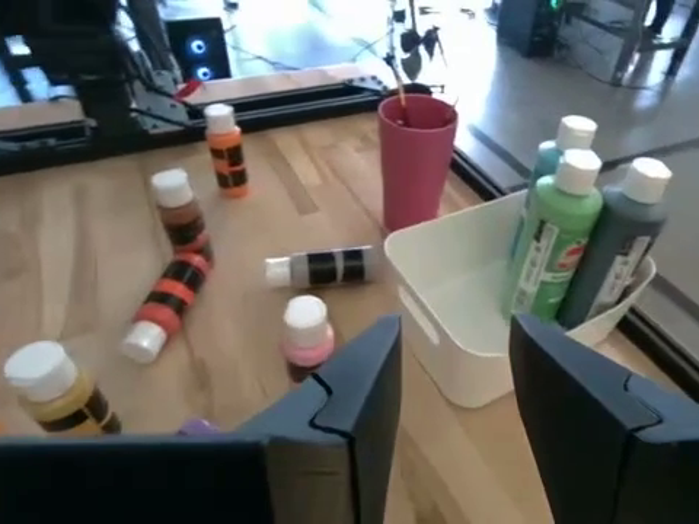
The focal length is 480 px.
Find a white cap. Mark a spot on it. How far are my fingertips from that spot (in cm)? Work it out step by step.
Where the fingertips would meet: at (467, 337), depth ≈ 10.9 cm
White cap: at (40, 370), depth ≈ 25.1 cm
Forward = object depth - fingertip depth = 25.1 - 10.9 = 14.2 cm
Right of the fingertips ≈ -21.4 cm
Down from the fingertips ≈ 4.2 cm
Total distance = √(forward² + right² + down²) = √(14.2² + (-21.4)² + 4.2²) = 26.0 cm
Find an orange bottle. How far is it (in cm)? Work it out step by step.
Pixel: (224, 136)
Edge pixels: (219, 104), (232, 196)
Size in the image = √((232 - 219)² + (196 - 104)²) = 93 px
Physical size ≈ 10.1 cm
Depth = focal length · physical size / size in the image = 480 · 10.1 / 93 = 52.1 cm
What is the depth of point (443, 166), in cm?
46.5
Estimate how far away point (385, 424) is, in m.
0.080
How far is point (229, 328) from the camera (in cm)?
40.2
